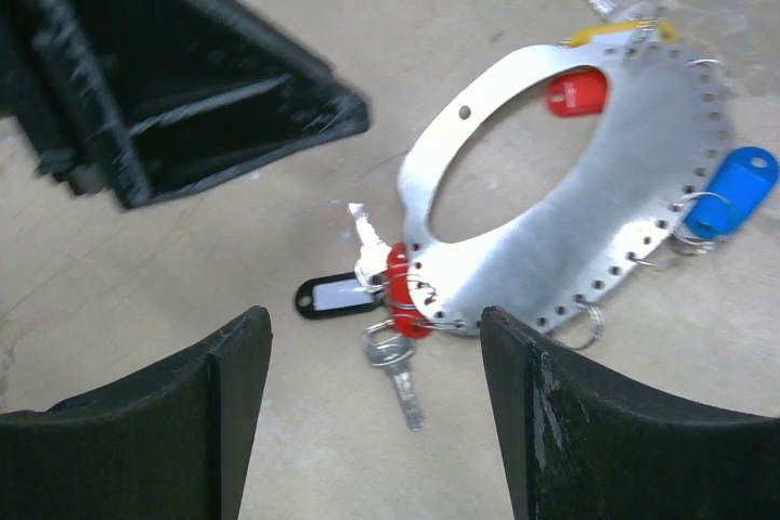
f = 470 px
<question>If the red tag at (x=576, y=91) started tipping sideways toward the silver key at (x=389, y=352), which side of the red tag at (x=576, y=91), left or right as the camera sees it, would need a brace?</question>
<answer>Left.</answer>
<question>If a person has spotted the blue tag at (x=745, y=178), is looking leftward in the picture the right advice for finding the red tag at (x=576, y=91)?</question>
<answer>Yes.</answer>
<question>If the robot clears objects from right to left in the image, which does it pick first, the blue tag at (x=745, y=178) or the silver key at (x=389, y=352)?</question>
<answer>The blue tag.</answer>
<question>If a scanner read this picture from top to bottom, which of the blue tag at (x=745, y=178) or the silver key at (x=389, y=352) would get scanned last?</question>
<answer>The silver key.</answer>
